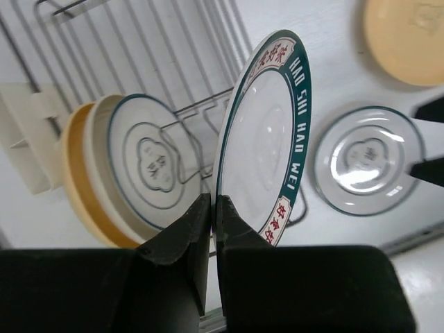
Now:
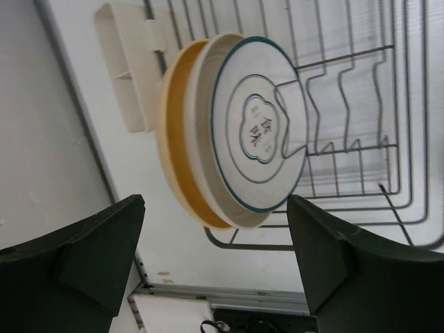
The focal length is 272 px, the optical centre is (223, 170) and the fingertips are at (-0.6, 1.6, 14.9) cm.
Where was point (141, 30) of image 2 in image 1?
[30, 103]
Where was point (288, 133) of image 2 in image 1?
[182, 163]
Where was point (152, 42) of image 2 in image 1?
[42, 111]
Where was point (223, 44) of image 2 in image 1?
[107, 103]
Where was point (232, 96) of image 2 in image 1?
[124, 142]
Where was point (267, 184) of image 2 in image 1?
[175, 208]
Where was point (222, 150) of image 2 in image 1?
[127, 188]
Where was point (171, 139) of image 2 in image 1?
[80, 191]
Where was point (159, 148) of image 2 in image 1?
[70, 201]
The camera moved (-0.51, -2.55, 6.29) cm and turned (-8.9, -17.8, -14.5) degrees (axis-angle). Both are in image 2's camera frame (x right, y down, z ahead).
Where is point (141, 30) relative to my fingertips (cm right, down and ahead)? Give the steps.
Match in image 1: (30, 103)
Lens distortion: small, but the parallax is too slight for a reliable depth
Depth ≈ 26.4 cm
Right of the camera = (x - centre x) × depth / focal length = (141 - 223) × 26.4 / 272 = -8.0 cm
Down from the camera = (y - centre y) × depth / focal length = (30 - 170) × 26.4 / 272 = -13.6 cm
Offset = (right, down, depth) - fingertips = (-8.0, -13.6, 26.4) - (-0.6, 1.6, 14.9) = (-7.4, -15.2, 11.5) cm
Between the fingers? no
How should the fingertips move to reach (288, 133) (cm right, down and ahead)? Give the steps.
Match in image 1: (182, 163)
Lens distortion: small, but the parallax is too slight for a reliable depth
Depth ≈ 33.0 cm
Right of the camera = (x - centre x) × depth / focal length = (288 - 223) × 33.0 / 272 = 7.9 cm
Down from the camera = (y - centre y) × depth / focal length = (133 - 170) × 33.0 / 272 = -4.5 cm
Offset = (right, down, depth) - fingertips = (7.9, -4.5, 33.0) - (-0.6, 1.6, 14.9) = (8.5, -6.1, 18.1) cm
Between the fingers? no
